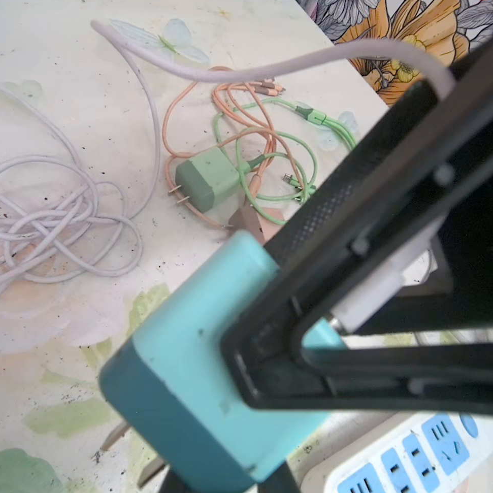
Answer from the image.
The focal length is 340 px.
### At which pixel can you see a green plug, and how far away, in mm?
[203, 184], 291 mm

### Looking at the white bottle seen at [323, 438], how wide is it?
Not visible

